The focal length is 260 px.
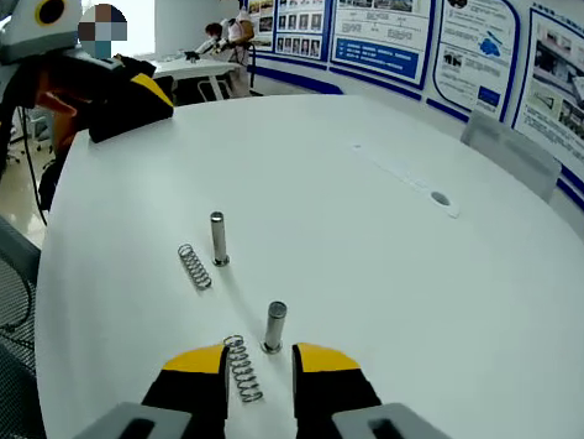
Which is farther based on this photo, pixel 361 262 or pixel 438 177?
pixel 438 177

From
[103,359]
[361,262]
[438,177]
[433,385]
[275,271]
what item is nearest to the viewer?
[103,359]

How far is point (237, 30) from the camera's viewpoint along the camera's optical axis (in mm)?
2009

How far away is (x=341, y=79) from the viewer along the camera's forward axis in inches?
99.73

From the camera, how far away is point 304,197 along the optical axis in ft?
1.18

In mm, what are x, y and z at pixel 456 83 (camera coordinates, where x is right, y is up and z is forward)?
(1339, 1063, 1562)

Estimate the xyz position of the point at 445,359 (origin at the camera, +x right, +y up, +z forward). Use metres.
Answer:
(0.145, -0.125, 0.184)

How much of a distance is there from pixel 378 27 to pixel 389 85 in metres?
0.60

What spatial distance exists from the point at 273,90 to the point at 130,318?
3961 mm

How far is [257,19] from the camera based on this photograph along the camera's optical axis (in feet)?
10.55

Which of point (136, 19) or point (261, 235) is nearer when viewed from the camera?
point (261, 235)

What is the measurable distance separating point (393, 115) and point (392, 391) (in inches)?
37.51

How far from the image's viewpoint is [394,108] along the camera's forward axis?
2.16 m

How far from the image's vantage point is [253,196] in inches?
13.68

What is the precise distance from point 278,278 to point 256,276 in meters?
0.02

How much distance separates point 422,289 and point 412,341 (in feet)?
0.22

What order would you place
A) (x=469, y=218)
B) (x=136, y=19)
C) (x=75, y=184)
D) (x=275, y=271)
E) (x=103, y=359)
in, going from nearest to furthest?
(x=103, y=359) → (x=275, y=271) → (x=75, y=184) → (x=469, y=218) → (x=136, y=19)

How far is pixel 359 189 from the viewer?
39.7cm

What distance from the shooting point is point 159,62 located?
256.4 cm

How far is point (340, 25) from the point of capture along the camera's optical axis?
2.20 m

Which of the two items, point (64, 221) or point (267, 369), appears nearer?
point (267, 369)

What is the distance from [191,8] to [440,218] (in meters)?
4.84

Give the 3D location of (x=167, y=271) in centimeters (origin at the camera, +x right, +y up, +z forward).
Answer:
(-12.0, -5.1, 23.0)
